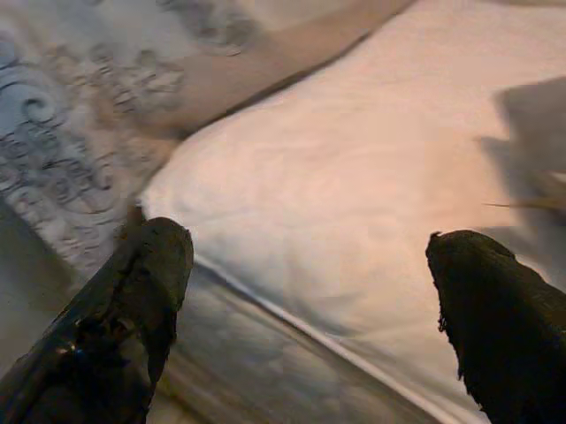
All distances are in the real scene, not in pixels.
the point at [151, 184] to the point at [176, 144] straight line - 0.069 meters.
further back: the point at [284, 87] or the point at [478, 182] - The point at [284, 87].
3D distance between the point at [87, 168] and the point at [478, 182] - 0.410 meters.
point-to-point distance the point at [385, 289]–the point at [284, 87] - 0.351 meters.
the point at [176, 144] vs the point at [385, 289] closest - The point at [385, 289].
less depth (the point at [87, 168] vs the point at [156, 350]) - The point at [156, 350].
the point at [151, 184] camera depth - 0.400 meters.
